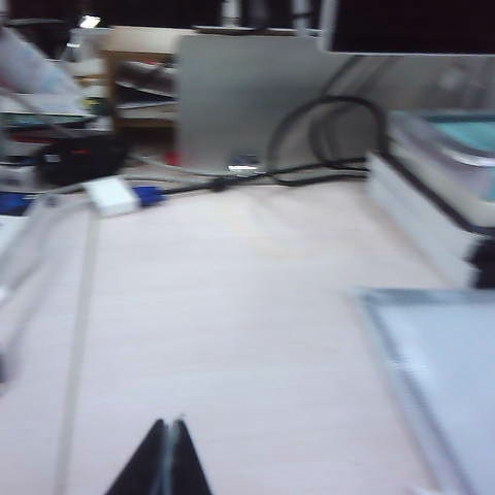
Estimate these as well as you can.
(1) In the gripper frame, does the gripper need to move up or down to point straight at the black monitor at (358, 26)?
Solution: Up
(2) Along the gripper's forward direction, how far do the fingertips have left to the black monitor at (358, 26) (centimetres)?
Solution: Approximately 34.5 centimetres
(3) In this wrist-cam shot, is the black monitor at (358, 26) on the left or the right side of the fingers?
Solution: Right
